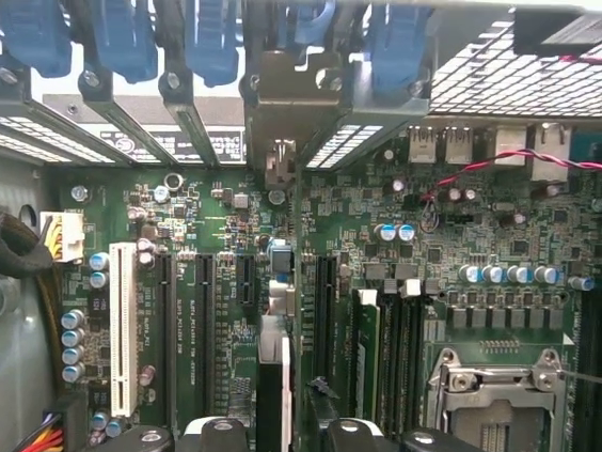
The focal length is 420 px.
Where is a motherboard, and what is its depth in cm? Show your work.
Position in the image: (421, 310)
Opposite edges: (64, 343), (580, 299)
Apparent size = √((580 - 64)² + (343 - 299)²) = 518 px
True size ≈ 27.1 cm
Depth = focal length · true size / apparent size = 420 · 27.1 / 518 = 22.0 cm
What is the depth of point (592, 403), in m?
0.226
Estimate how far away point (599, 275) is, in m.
0.221
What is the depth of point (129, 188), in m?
0.214
